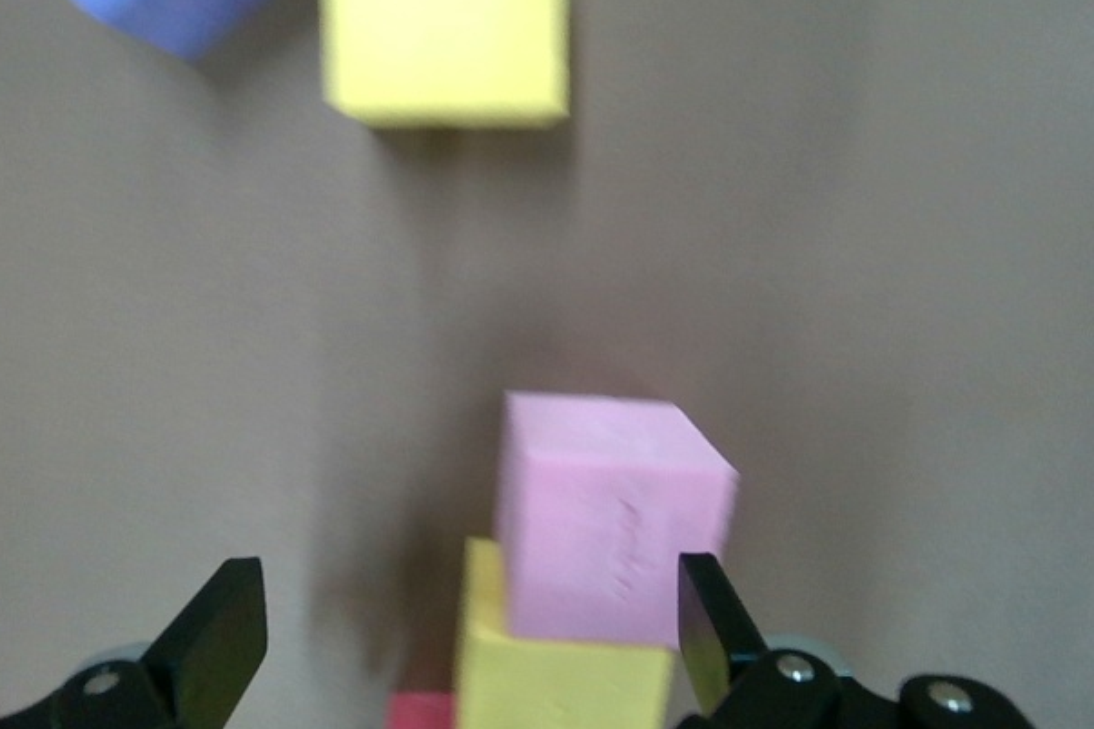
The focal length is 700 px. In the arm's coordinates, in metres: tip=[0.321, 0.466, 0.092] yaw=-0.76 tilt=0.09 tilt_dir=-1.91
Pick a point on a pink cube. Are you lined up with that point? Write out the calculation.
Pink cube: at (608, 510)
Spot straight below the gripper: (476, 424)
Offset right in the picture ≈ 0.036 m
Offset up in the picture ≈ 0.001 m
Picture right, in the arm's axes = (cos(yaw), sin(yaw)) = (cos(-0.76), sin(-0.76)) = (0.725, -0.689)
Picture up, in the arm's axes = (-sin(yaw), cos(yaw)) = (0.689, 0.725)
Move = offset right · picture right + offset up · picture up = 0.036 · (0.725, -0.689) + 0.001 · (0.689, 0.725) = (0.027, -0.024) m
Target = tip + move = (0.321, 0.466) + (0.027, -0.024) = (0.348, 0.442) m
Length of the move = √(0.027² + (-0.024)²) = 0.036 m
Lined up (within 0.02 m)? 0.036 ≥ 0.02, so no
